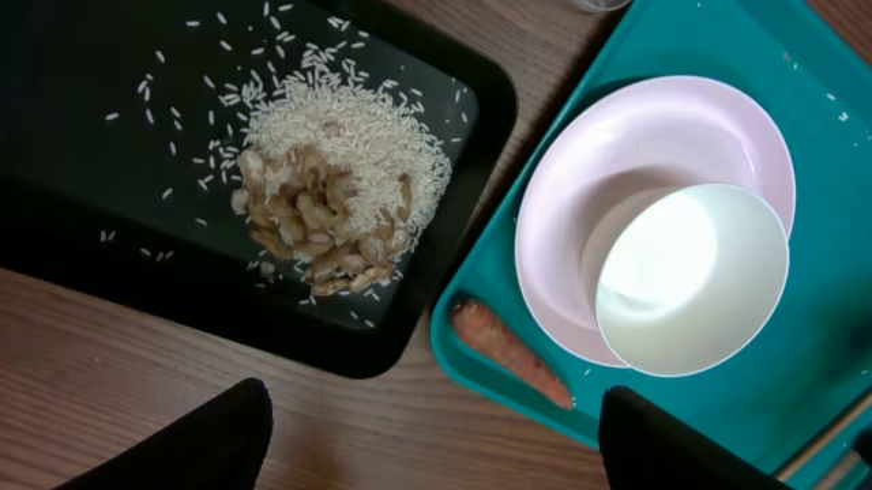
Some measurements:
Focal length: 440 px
To move the black tray at x=89, y=168 farther from the frame's centre, would a left or right pan of the camera help?
right
To group a napkin with the small bowl at x=698, y=259, which side of the photo, right or left, should it be placed on?
right
